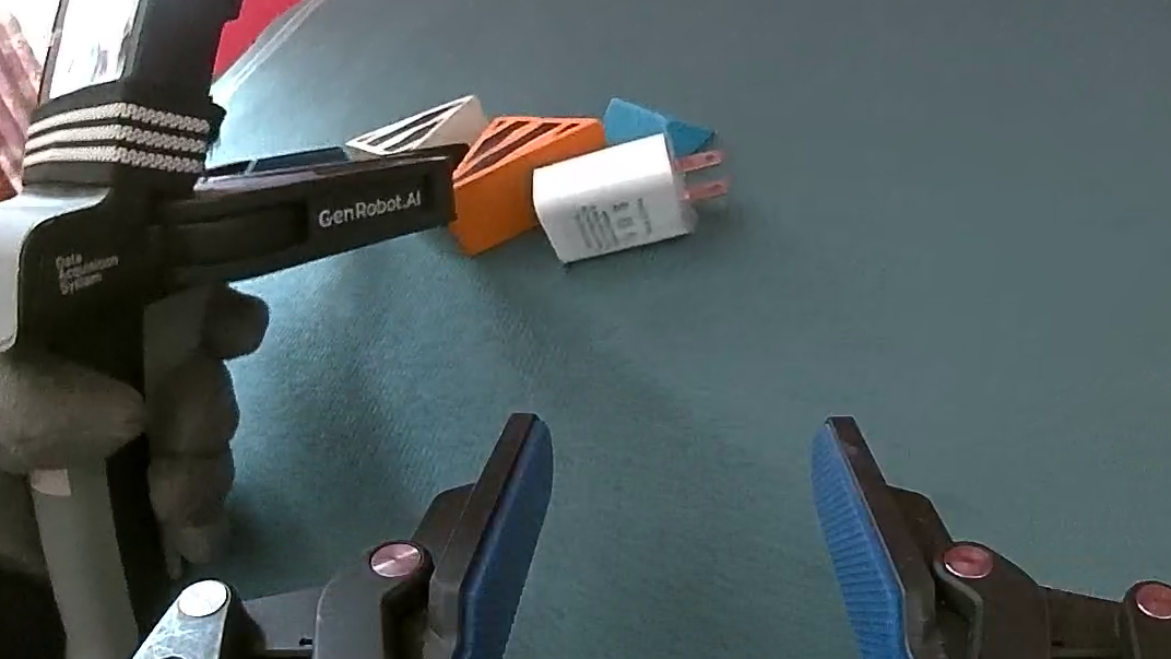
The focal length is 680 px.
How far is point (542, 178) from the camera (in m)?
0.203
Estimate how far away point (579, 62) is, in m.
0.310
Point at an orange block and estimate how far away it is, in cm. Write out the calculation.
Location: (496, 207)
Opposite edges: (455, 238), (561, 118)
Apparent size = √((561 - 455)² + (238 - 118)²) = 160 px
True size ≈ 5.4 cm
Distance from the camera = focal length · true size / apparent size = 680 · 5.4 / 160 = 23.0 cm
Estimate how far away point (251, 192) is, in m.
0.129
